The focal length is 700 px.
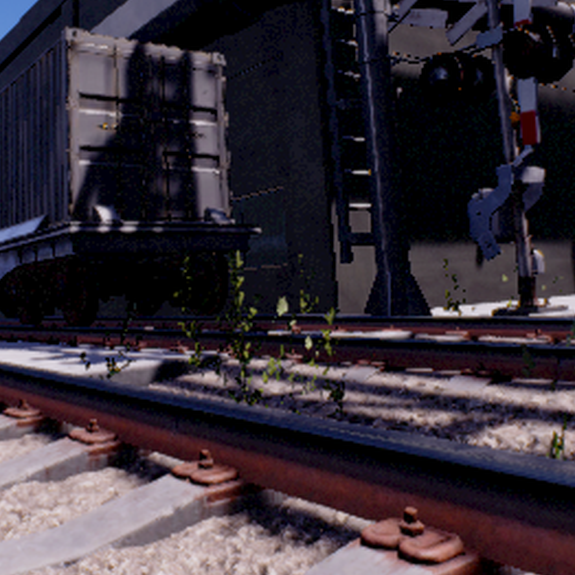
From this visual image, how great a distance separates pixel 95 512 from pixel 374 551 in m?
0.86

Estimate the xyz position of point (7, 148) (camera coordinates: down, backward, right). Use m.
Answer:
(-2.34, -11.06, -4.62)

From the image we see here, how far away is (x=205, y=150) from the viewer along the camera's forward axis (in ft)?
33.3

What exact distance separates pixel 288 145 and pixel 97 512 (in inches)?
433

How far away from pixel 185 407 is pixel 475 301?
1262 cm

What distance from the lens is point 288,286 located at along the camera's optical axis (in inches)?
515

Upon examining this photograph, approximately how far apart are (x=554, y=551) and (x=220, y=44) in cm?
1434

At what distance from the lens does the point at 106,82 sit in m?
9.19

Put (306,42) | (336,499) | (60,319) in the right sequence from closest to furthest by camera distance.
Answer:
(336,499)
(306,42)
(60,319)

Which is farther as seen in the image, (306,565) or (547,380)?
(547,380)

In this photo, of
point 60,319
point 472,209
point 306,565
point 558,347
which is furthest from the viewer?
point 60,319

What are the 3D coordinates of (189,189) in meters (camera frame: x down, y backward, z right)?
(-1.46, -9.92, -1.42)

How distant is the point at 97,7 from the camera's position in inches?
762

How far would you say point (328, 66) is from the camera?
9.60 m

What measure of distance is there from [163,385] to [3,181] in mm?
7378

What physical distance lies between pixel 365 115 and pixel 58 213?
4.39 m

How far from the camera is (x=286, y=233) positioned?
1304 centimetres

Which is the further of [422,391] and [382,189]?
[382,189]

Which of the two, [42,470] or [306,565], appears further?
[42,470]

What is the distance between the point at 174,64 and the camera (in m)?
9.85

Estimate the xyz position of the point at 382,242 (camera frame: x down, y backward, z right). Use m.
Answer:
(-0.66, -9.32, 1.22)

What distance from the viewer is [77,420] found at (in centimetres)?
311

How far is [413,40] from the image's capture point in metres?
13.7
